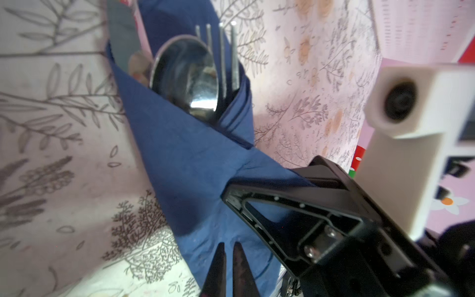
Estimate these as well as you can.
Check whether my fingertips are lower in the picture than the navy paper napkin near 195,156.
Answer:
Yes.
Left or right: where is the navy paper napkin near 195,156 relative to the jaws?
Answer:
Pretty sure it's left.
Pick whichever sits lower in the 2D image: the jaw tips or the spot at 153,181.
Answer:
The jaw tips are lower in the 2D image.
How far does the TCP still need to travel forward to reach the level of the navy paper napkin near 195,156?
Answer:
That'd be 17 millimeters.
